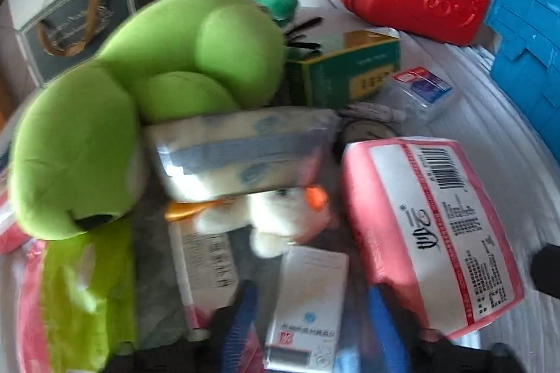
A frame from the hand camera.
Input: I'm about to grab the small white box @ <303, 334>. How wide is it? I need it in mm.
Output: Somewhere near 30 millimeters.
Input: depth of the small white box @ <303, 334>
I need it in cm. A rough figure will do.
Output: Depth: 11 centimeters.
